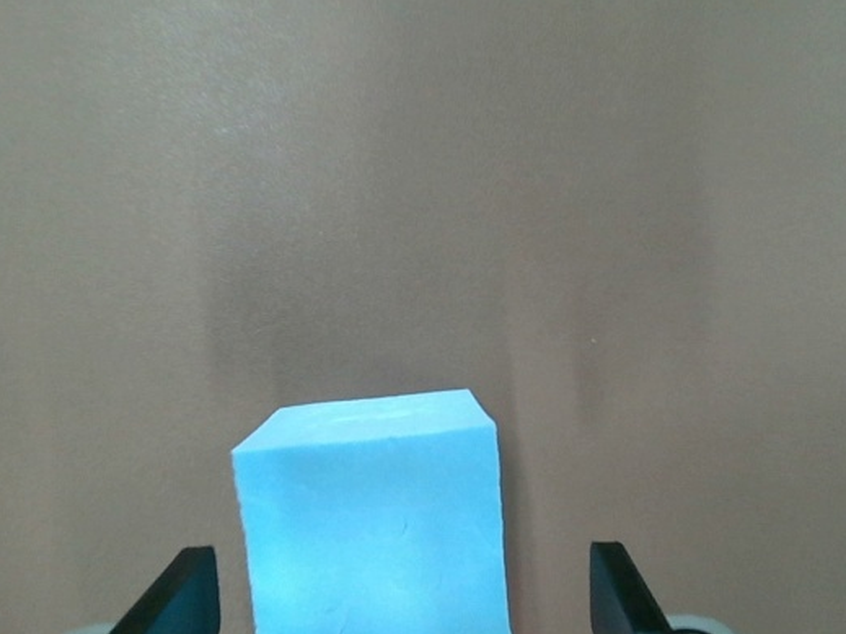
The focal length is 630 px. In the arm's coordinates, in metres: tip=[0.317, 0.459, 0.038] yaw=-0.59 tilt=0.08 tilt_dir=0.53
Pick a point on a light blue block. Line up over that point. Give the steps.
Light blue block: at (372, 558)
Where the gripper would land: (403, 554)
Gap right in the image: about -0.006 m
Gap up in the image: about 0.008 m
Image right, in the arm's axes = (cos(yaw), sin(yaw)) = (cos(-0.59), sin(-0.59)) = (0.831, -0.556)
Image up, in the arm's axes = (-sin(yaw), cos(yaw)) = (0.556, 0.831)
Move = gap right * image right + gap up * image up = -0.006 * (0.831, -0.556) + 0.008 * (0.556, 0.831) = (-0.001, 0.010) m
New position = tip + move = (0.317, 0.459) + (-0.001, 0.010) = (0.316, 0.469) m
Distance to move = sqrt((-0.001)^2 + 0.010^2) = 0.010 m
Lined up to begin with (within 0.02 m)? 0.010 < 0.02, so yes
